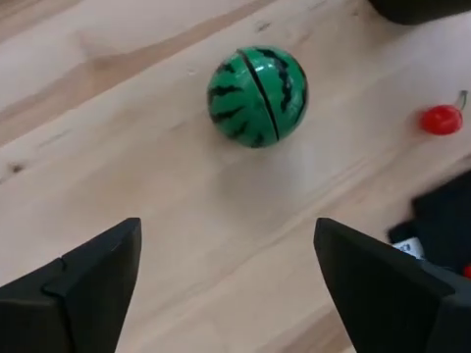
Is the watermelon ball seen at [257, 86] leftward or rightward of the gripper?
Right, judging by the image.
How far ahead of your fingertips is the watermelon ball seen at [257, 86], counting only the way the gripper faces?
Roughly 83 millimetres ahead of the tips.
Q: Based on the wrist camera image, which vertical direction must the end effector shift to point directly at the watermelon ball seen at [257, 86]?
Go up.
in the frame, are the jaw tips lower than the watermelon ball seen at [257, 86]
Yes.
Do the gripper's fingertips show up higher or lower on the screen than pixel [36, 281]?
The gripper's fingertips are higher in the picture.
